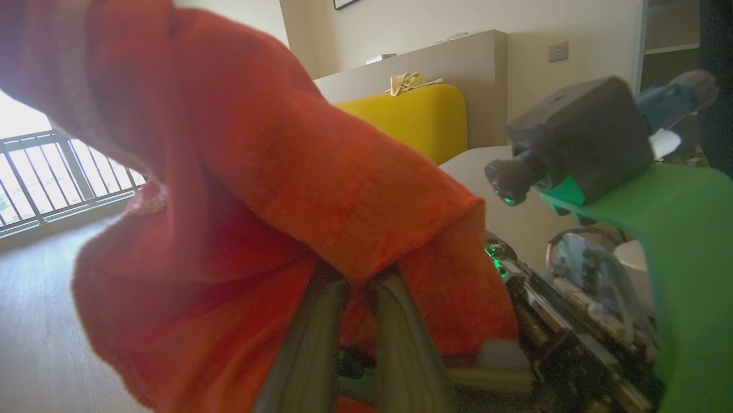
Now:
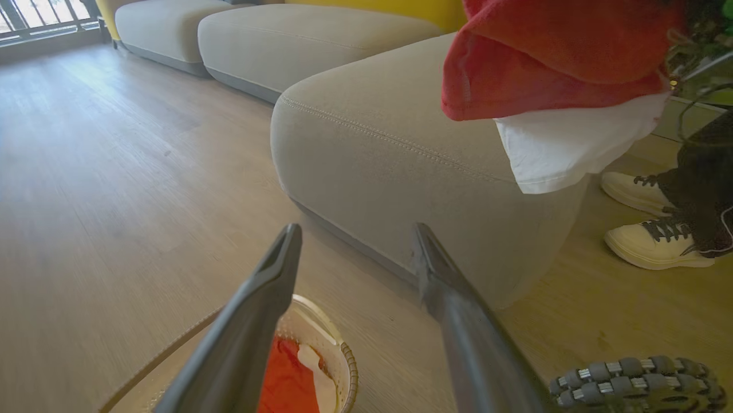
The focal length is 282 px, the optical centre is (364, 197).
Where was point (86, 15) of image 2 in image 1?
[142, 181]
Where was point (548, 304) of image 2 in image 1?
out of view
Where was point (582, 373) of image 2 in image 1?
out of view
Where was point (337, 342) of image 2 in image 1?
out of view
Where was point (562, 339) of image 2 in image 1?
out of view
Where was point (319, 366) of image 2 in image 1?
out of view
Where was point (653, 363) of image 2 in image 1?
out of view
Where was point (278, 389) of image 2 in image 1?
out of view
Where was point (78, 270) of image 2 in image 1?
out of view
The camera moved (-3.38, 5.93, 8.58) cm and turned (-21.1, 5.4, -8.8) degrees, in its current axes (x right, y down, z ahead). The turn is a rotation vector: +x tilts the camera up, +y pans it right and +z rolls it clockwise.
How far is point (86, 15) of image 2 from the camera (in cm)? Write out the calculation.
Match in image 1: (142, 181)
Lens distortion: too large to triangulate
Depth by eye: about 240.4 cm
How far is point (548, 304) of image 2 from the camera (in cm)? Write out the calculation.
Match in image 1: out of view, so can't triangulate
Depth by eye: about 59.0 cm
